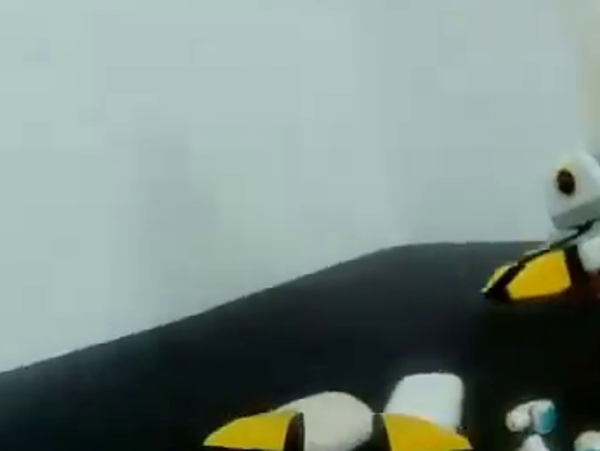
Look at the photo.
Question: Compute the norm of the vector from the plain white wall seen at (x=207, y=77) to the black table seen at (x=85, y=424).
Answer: around 53.2 cm

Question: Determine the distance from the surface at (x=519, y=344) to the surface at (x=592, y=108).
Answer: around 59.3 cm

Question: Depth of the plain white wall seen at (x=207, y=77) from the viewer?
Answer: around 57.3 cm

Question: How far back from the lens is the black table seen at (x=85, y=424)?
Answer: around 22.5 cm

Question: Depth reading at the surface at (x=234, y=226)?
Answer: around 61.2 cm

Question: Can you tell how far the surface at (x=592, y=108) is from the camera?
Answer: around 53.3 cm

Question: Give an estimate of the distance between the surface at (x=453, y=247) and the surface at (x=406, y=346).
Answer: around 50.2 cm

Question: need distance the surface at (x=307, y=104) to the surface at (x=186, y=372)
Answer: around 56.3 cm

